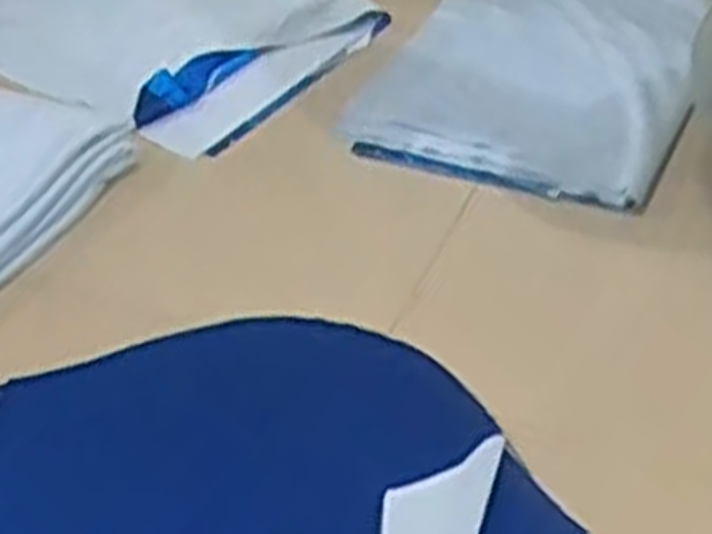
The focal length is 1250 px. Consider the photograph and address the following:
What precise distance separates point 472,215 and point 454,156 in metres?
0.10

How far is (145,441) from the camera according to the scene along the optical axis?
2.872ft

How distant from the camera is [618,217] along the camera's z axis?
3.513 feet

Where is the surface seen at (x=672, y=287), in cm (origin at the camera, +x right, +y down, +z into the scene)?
(25.2, 1.6, 100.3)

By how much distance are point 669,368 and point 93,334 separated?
473 millimetres

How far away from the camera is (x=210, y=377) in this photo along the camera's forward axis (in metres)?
0.92

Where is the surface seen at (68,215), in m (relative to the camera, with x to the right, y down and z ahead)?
(-0.253, -0.045, 1.094)

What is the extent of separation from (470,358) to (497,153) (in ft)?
0.88

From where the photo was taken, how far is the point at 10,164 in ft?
3.67

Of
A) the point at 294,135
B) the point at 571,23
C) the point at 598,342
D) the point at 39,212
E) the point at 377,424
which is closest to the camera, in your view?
the point at 377,424

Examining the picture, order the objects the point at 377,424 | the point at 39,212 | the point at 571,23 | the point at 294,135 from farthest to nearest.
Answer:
the point at 571,23, the point at 294,135, the point at 39,212, the point at 377,424

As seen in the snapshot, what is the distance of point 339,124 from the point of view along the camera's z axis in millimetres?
1206

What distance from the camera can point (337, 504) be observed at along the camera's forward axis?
81.9 cm

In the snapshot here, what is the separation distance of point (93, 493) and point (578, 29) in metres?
0.75

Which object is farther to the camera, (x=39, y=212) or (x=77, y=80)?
(x=77, y=80)

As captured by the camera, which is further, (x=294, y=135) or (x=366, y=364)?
(x=294, y=135)

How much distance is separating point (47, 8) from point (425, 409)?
0.76 m

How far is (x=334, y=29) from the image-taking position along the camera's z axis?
1.34 meters

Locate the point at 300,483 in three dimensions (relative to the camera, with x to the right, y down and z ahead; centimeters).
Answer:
(-3.7, 14.4, 83.7)

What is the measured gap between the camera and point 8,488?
2.780ft

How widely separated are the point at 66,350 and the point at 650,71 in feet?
2.06

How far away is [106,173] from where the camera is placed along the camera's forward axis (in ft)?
3.69
